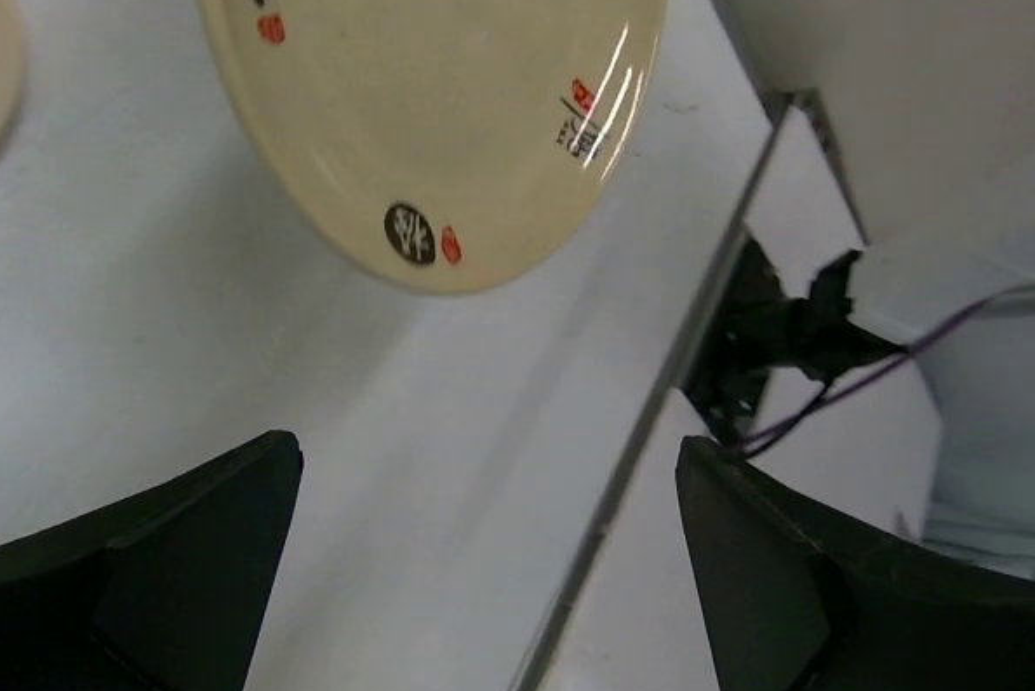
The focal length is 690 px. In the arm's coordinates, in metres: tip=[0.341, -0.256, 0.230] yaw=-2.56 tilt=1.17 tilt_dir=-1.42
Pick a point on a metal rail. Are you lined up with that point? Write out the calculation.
Metal rail: at (644, 436)
Where the gripper would land if lowered vertically: (158, 447)
Gap right in the picture ≈ 0.359 m
Gap up in the picture ≈ 0.009 m
Picture right, in the arm's axes = (cos(yaw), sin(yaw)) = (cos(-2.56), sin(-2.56)) = (-0.836, -0.549)
Picture up, in the arm's axes = (-sin(yaw), cos(yaw)) = (0.549, -0.836)
Move = gap right × picture right + gap up × picture up = 0.359 × (-0.836, -0.549) + 0.009 × (0.549, -0.836) = (-0.295, -0.205) m
New position = tip + move = (0.341, -0.256) + (-0.295, -0.205) = (0.046, -0.461) m
Distance to move = √((-0.295)² + (-0.205)²) = 0.359 m
Lined up (within 0.02 m)? 0.359 ≥ 0.02, so no
